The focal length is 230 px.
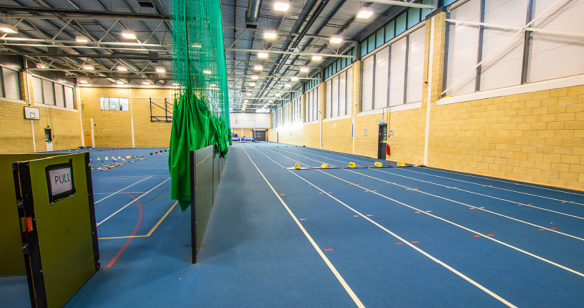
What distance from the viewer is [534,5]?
6.75 metres

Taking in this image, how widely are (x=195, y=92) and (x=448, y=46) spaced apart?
10167mm

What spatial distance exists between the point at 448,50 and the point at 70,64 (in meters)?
25.0

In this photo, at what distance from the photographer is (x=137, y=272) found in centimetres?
253

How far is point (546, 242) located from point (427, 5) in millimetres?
9365

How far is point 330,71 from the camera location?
1972cm

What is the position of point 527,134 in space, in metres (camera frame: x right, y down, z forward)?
(6.97, -0.57, 6.90)

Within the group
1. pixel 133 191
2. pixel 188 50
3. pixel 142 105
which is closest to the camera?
pixel 188 50

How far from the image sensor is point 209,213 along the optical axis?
4269 mm

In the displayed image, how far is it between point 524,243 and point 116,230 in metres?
5.96

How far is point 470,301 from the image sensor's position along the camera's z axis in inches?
83.4

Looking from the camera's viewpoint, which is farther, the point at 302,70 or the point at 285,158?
the point at 302,70

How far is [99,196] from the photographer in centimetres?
558

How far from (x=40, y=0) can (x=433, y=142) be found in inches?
718

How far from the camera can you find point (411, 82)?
11.1 metres

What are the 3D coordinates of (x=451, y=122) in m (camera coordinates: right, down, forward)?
(6.20, -1.21, 9.07)

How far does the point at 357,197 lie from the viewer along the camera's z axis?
5.49 m

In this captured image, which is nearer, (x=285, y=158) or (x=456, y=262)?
(x=456, y=262)

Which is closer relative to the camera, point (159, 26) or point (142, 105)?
point (159, 26)

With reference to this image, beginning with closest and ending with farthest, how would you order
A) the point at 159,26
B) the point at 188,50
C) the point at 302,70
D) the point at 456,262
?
the point at 456,262, the point at 188,50, the point at 159,26, the point at 302,70

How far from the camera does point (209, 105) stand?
19.9ft

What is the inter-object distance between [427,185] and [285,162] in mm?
7124

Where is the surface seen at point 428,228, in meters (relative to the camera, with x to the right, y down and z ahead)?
(2.17, 1.19, 3.69)
